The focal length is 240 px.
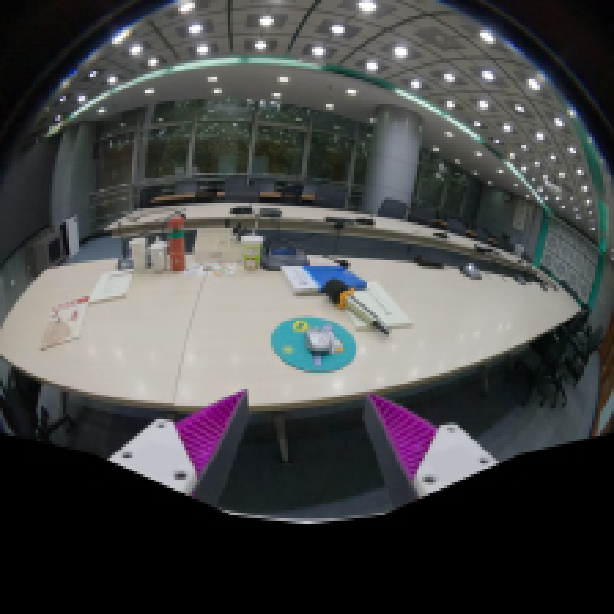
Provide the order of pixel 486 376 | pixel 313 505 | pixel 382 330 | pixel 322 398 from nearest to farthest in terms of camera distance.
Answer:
pixel 322 398 < pixel 382 330 < pixel 313 505 < pixel 486 376

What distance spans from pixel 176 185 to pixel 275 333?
4.68 metres

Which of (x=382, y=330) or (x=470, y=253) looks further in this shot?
(x=470, y=253)

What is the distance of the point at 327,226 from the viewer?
6.960 ft

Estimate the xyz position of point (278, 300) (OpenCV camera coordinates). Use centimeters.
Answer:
(-9.6, -2.0, 78.9)

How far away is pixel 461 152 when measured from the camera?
4384 millimetres

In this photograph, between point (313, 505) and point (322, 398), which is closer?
point (322, 398)

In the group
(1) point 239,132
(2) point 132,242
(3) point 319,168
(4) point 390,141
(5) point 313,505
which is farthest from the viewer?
(3) point 319,168

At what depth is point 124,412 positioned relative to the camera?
1.02 meters

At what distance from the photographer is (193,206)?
2.30 m

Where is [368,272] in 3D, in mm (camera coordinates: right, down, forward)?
(294, -161, 1120)

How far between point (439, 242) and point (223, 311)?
263.7cm

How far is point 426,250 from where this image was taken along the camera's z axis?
422.6 centimetres

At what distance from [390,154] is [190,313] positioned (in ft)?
14.49

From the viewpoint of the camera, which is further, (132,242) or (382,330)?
(132,242)

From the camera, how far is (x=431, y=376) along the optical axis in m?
0.56

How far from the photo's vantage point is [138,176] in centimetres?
377.5

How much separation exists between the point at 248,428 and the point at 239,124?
569.9cm

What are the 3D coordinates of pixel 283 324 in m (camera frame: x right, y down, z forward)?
(-0.066, 0.052, 0.667)

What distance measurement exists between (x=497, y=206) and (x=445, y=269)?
29.655ft

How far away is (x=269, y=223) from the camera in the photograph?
6.495 feet

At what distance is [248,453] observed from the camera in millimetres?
1018

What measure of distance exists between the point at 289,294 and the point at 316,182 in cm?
560.8
